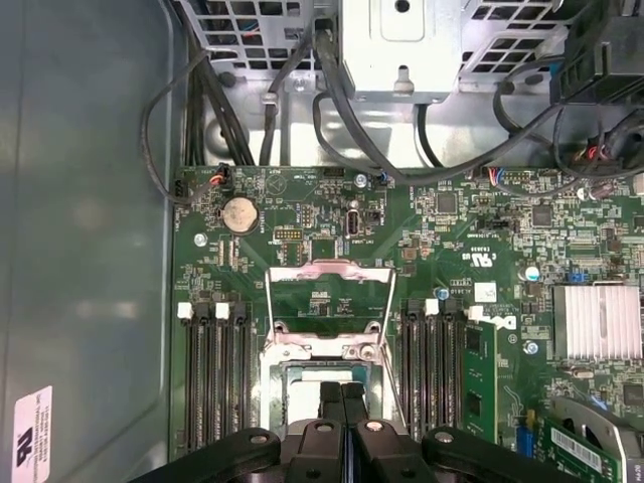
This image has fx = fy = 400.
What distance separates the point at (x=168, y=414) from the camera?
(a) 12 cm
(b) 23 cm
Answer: b
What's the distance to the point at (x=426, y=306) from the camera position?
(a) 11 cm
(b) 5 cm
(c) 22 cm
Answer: c
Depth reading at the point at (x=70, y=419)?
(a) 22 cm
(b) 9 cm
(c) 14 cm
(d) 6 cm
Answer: c
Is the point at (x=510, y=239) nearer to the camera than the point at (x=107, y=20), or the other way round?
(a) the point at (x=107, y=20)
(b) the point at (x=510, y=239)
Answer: a
